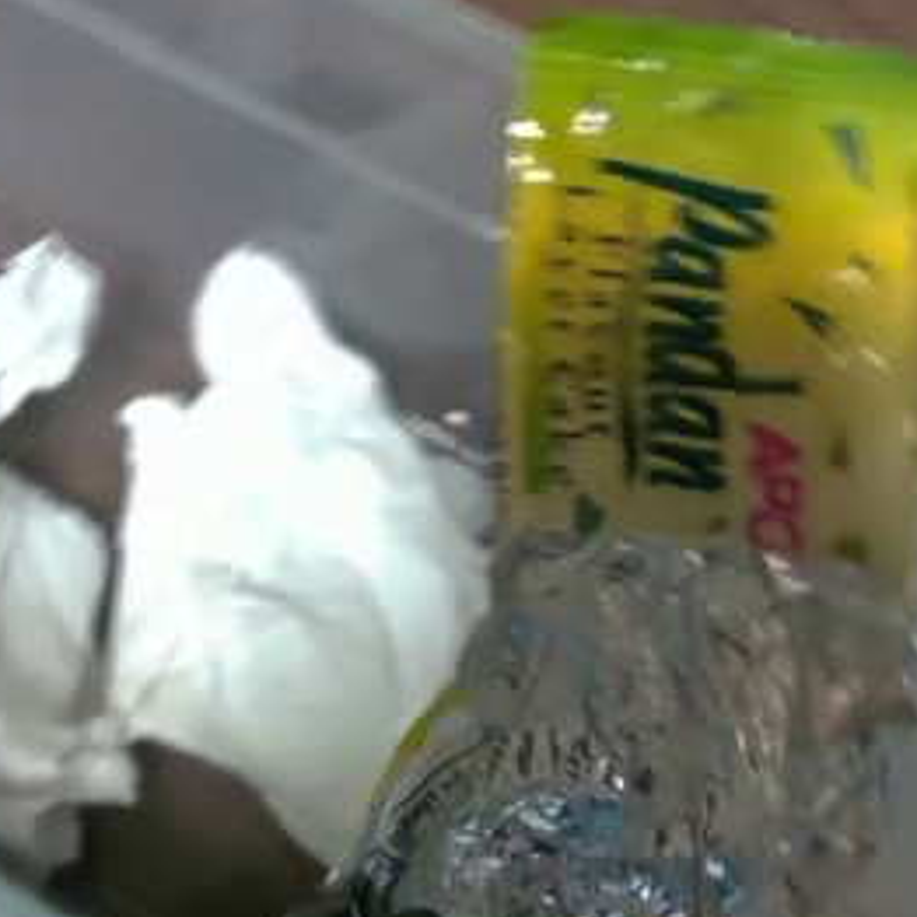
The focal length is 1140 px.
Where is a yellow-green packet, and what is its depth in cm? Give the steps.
Pixel: (729, 155)
Edges: (705, 541), (745, 31)
Size in pixels = sqrt((745 - 705)**2 + (541 - 31)**2) = 512 px
Actual size ~ 6.3 cm
Distance = focal length * actual size / size in pixels = 1140 * 6.3 / 512 = 14.0 cm
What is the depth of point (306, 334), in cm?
22.9
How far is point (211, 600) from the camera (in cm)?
20.0
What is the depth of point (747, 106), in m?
0.138
